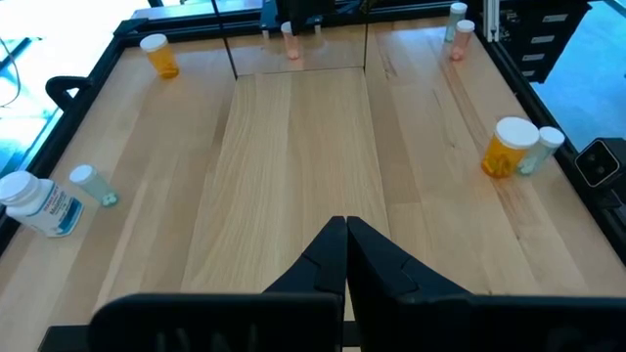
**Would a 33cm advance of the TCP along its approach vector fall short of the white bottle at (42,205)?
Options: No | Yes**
No

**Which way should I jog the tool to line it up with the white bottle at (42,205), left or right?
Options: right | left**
left

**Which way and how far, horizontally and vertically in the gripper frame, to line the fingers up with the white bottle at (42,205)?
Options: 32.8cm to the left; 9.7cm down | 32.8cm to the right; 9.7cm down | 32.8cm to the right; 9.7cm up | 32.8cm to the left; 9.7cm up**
32.8cm to the left; 9.7cm down

